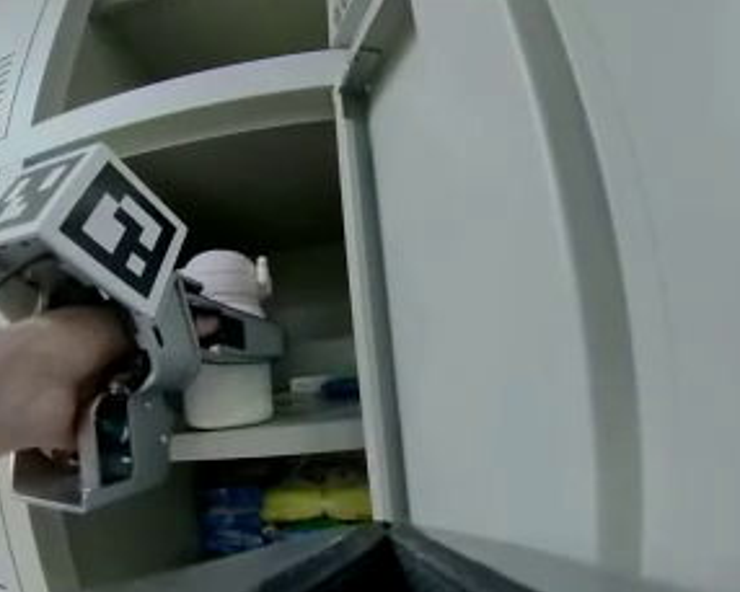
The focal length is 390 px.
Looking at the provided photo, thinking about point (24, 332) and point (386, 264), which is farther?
point (386, 264)

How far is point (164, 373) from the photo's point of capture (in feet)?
0.58

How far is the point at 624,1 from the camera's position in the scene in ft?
0.23

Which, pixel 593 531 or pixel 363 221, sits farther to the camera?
pixel 363 221

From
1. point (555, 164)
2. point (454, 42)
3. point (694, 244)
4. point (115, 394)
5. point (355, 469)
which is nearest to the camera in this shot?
point (694, 244)

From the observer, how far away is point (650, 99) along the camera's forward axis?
68mm

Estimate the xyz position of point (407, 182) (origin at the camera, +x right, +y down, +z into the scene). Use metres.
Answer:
(0.017, -0.053, 0.180)

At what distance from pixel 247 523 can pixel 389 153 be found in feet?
1.61

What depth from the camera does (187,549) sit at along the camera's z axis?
414 millimetres

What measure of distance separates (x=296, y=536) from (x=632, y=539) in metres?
0.46

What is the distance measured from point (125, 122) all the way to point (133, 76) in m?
0.26

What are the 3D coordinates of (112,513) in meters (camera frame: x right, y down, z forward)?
(-0.240, 0.194, 0.292)

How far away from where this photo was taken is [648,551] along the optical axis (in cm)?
6.4

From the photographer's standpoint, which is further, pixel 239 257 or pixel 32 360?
pixel 239 257

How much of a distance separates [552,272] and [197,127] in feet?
0.83

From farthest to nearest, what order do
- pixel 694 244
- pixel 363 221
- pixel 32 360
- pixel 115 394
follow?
pixel 363 221 → pixel 115 394 → pixel 32 360 → pixel 694 244

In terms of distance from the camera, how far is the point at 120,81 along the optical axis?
1.258ft

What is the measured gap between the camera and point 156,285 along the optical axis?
0.17m

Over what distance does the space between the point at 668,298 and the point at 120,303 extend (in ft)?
0.64

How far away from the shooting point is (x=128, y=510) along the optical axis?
1.038 feet

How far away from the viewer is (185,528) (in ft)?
1.38

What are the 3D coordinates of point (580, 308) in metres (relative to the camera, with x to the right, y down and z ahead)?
(0.045, 0.002, 0.077)

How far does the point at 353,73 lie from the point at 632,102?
0.576ft
